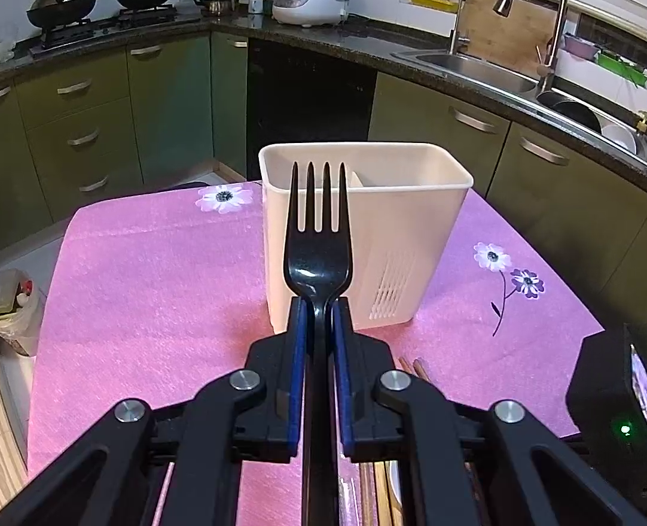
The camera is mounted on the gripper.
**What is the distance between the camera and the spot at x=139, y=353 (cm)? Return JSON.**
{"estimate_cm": 28.5}

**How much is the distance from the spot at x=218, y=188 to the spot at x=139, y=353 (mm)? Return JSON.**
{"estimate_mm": 263}

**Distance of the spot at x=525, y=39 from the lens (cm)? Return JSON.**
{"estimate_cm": 97.3}

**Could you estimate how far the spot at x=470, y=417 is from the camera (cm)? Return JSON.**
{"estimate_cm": 7.3}

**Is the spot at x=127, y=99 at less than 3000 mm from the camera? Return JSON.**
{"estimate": true}

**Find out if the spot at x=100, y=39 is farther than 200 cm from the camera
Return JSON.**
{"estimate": false}

